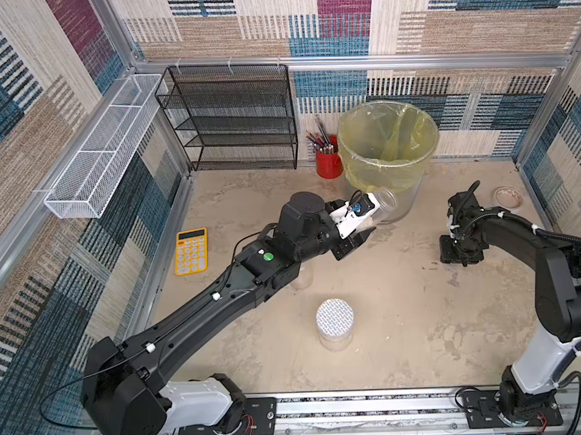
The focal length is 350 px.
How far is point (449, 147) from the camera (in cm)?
124.1
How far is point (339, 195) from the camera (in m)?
1.139
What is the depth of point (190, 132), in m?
1.158
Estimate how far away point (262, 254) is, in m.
0.542
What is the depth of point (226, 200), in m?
1.141
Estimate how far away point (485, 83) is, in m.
1.045
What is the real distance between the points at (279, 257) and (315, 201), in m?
0.105
